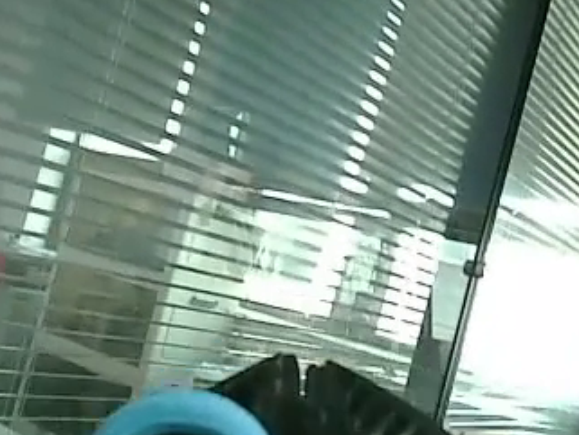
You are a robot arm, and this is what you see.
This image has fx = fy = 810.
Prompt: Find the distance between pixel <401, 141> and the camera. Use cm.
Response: approximately 142.0cm

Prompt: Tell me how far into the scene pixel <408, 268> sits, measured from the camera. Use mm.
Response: approximately 1493mm

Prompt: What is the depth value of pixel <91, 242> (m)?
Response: approximately 0.972m

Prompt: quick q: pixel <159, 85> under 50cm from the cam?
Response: no

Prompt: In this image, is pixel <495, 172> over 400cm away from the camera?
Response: no

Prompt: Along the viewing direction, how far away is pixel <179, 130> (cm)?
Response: approximately 104.2cm

